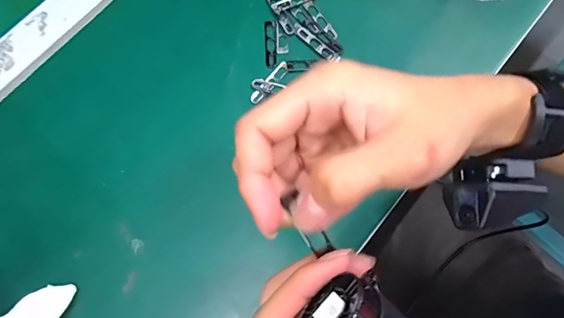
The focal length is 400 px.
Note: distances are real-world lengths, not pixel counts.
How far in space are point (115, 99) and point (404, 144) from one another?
261 mm

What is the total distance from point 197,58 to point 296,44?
0.277 feet

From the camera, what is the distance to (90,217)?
307 millimetres

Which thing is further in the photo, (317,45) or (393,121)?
(317,45)

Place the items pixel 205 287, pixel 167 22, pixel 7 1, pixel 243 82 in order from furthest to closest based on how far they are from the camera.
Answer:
pixel 7 1 → pixel 167 22 → pixel 243 82 → pixel 205 287

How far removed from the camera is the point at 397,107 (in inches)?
6.66

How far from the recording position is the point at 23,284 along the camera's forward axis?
0.288 metres

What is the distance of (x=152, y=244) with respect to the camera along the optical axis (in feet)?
0.980

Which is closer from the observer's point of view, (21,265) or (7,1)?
(21,265)

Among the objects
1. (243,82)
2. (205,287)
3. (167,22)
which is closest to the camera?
(205,287)

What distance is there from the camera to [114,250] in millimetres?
296

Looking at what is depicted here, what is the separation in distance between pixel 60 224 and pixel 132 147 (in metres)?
0.076

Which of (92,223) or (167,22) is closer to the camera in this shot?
(92,223)

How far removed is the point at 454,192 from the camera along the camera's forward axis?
0.235m

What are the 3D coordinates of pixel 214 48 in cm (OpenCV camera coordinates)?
(-5.7, -9.4, 34.8)

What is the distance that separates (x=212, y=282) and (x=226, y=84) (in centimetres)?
15.6

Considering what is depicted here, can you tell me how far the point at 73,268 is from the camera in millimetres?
293

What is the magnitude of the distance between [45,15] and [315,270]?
34.3 cm

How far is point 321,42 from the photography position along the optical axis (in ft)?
1.106

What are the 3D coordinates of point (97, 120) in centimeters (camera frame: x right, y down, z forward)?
(-14.8, -3.1, 33.5)

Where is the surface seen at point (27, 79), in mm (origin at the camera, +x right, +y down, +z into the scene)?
(-212, -66, 350)

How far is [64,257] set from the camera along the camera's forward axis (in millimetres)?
296
